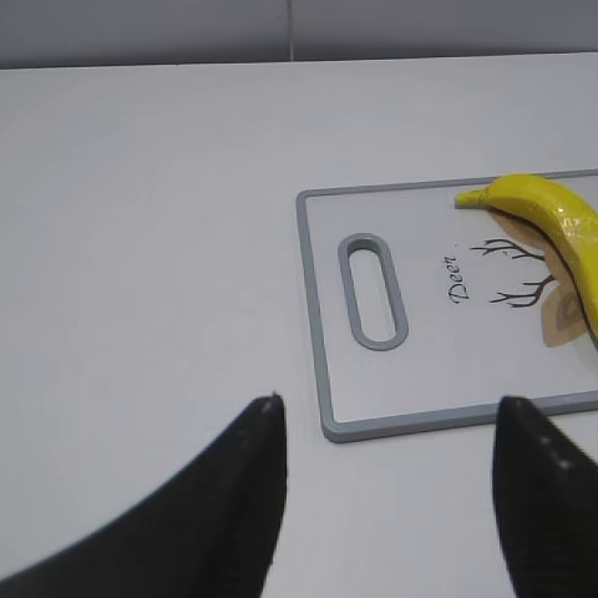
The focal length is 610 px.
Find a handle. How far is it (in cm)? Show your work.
Location: (368, 242)
Edges: (345, 298), (398, 285)
Size in pixels = sqrt((398 - 345)^2 + (298 - 285)^2) = 55 px
Real size ≈ 4.0 cm
Distance from the camera = focal length * real size / size in pixels = 610 * 4.0 / 55 = 44.4 cm
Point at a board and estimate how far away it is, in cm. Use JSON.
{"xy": [481, 302], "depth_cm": 44.0}
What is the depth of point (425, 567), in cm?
32.6
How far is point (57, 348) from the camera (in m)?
0.41
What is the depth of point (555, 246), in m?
0.48
